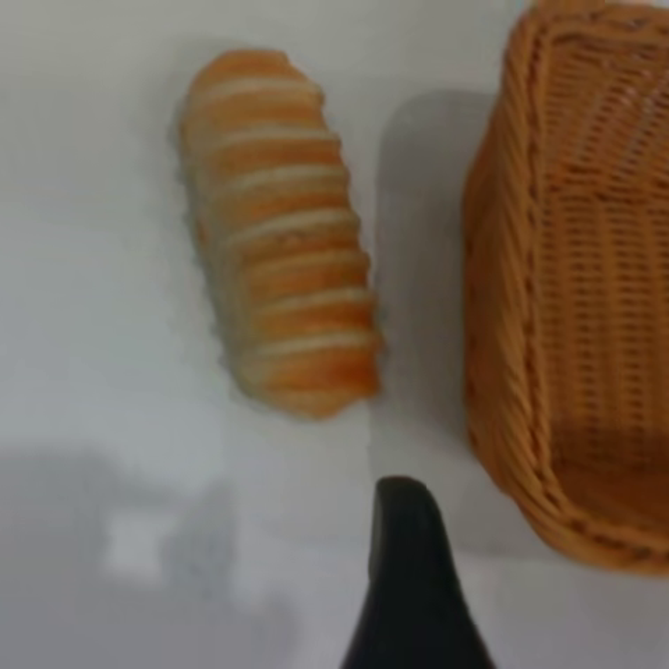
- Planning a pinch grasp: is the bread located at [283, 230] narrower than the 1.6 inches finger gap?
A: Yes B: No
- B
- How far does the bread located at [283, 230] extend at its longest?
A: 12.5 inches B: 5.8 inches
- B
